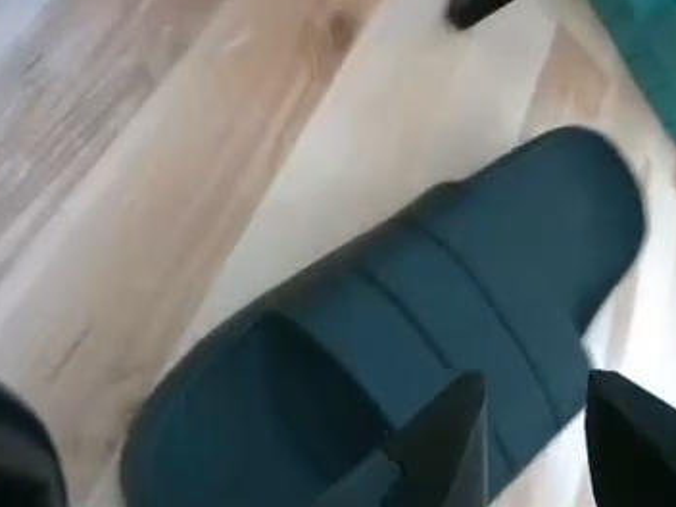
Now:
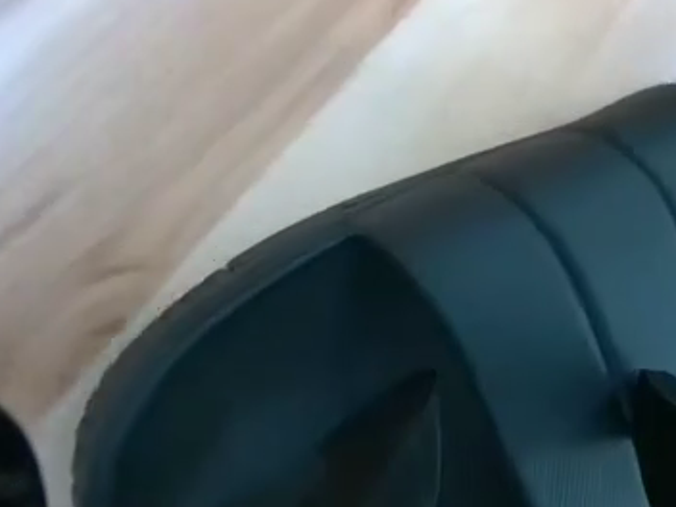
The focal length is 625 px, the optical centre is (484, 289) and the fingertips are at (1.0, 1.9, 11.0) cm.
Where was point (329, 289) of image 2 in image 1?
[260, 351]
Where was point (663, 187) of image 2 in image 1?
[455, 253]
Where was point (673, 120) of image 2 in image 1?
[452, 206]
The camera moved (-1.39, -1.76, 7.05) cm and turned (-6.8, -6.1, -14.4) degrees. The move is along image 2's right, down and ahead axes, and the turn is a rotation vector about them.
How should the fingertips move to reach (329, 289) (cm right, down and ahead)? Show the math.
Same point in image 1: (260, 351)
Lens distortion: small
Without the rotation = (260, 351) rotated by (6.8, 6.1, 14.4) degrees = (333, 229)
Disparity in y = 229 - 289 = -60 px
Pixels from centre = 229 - 289 = -60 px
Depth = (focal length * move down - pixels from centre * move ahead) / disparity = (625 * (-1.76) - (-60) * 7.05) / (-60) = (-1100 - (-423)) / (-60) = -677 / (-60) = 11.3 cm
Right of the camera = (x - centre x) * depth / focal length = (329 - 484) * 11.3 / 625 = -2.8 cm
Down from the camera = (y - centre y) * depth / focal length = (289 - 289) * 11.3 / 625 = 0.0 cm
Offset = (right, down, depth) - fingertips = (-2.8, 0.0, 11.3) - (1.0, 1.9, 11.0) = (-3.8, -1.9, 0.3) cm
Between the fingers? maybe
